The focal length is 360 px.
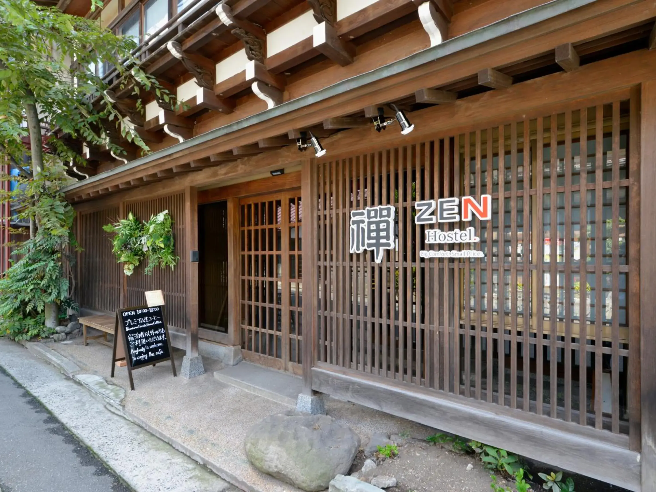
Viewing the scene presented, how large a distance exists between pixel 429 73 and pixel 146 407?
4941 millimetres

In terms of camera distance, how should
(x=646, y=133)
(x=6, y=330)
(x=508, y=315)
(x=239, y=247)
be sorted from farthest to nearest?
(x=6, y=330), (x=239, y=247), (x=508, y=315), (x=646, y=133)

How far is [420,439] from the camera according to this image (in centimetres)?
371

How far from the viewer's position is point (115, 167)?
750 cm

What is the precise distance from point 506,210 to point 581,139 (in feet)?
4.19

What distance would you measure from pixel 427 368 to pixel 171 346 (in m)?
4.55

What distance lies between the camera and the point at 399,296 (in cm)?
348

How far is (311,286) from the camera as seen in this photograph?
415 cm

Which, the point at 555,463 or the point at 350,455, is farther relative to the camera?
the point at 350,455

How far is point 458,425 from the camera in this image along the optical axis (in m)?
3.09

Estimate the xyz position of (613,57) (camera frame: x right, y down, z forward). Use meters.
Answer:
(1.89, -1.25, 2.40)

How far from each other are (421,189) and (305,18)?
7.40ft

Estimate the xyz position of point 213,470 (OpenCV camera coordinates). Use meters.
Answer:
(-1.08, 2.11, 3.40)

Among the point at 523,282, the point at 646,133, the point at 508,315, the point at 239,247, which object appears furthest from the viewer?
the point at 239,247

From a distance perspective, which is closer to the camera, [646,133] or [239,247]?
[646,133]

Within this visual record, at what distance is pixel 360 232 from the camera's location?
12.3ft

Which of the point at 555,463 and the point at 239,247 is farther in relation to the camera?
the point at 239,247

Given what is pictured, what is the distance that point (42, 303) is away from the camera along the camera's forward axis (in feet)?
25.9

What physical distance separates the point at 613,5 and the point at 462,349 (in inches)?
140

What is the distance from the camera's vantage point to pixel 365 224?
3.71 m

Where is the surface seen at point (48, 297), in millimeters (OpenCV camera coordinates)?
(-6168, 1123, 7909)

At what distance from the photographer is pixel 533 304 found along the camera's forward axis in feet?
9.53

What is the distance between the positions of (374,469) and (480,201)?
2489 millimetres
